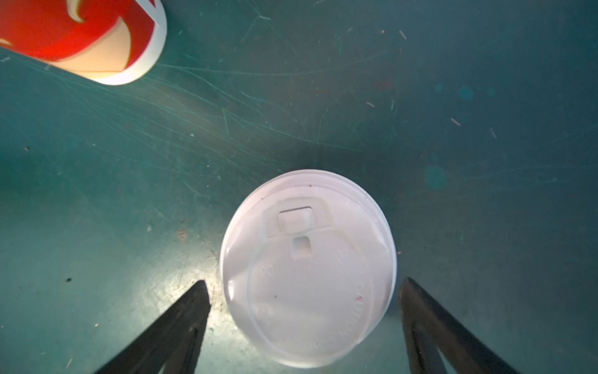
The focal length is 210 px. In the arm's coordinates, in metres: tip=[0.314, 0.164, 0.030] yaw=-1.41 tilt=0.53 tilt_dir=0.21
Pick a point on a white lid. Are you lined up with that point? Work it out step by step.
White lid: pixel (308, 257)
Spot straight below the gripper: (299, 296)
Gap right in the picture ≈ 0.004 m
Gap up in the picture ≈ 0.017 m
Picture right, in the arm's axes = (cos(yaw), sin(yaw)) = (cos(-1.41), sin(-1.41)) = (0.160, -0.987)
Picture up, in the arm's axes = (-sin(yaw), cos(yaw)) = (0.987, 0.160)
Move = gap right · picture right + gap up · picture up = 0.004 · (0.160, -0.987) + 0.017 · (0.987, 0.160) = (0.017, -0.001) m
Target = tip + move = (0.314, 0.164) + (0.017, -0.001) = (0.331, 0.163) m
Distance to move = √(0.017² + (-0.001)²) = 0.017 m
Lined up (within 0.02 m)? 0.017 < 0.02, so yes
